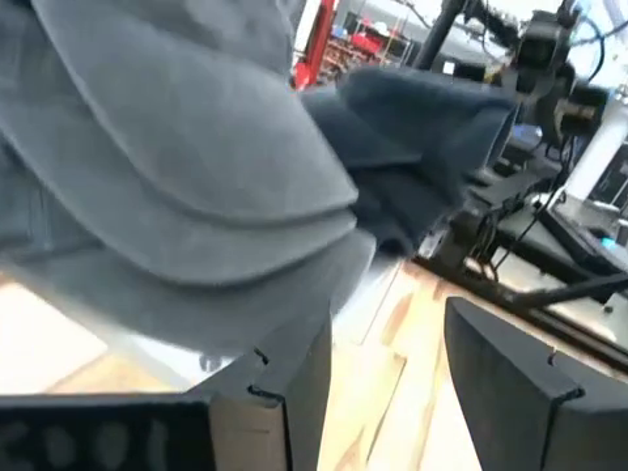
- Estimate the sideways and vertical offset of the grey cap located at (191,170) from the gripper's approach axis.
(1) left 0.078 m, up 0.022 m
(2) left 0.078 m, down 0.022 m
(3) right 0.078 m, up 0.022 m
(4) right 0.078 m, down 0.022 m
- 1
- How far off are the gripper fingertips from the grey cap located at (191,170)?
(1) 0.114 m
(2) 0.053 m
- 1
